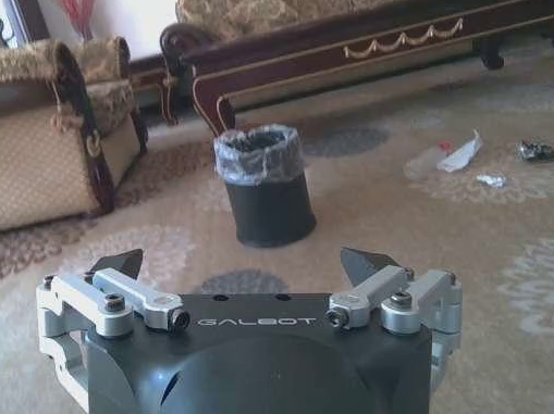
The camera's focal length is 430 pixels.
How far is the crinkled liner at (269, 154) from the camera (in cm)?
109.8
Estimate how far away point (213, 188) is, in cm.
166.1
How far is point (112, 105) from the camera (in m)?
1.817
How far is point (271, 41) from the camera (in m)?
1.632
